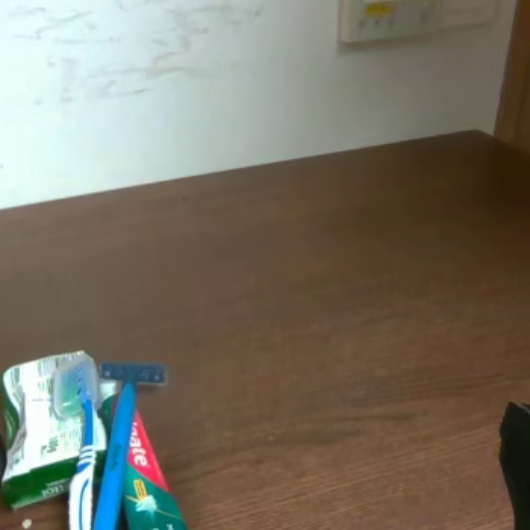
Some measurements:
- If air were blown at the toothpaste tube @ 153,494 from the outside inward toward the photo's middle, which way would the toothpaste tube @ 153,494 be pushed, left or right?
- Right
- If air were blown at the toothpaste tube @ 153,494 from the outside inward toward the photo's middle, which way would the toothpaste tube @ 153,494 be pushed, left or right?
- Right
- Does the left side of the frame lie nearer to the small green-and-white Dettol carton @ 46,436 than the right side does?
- Yes
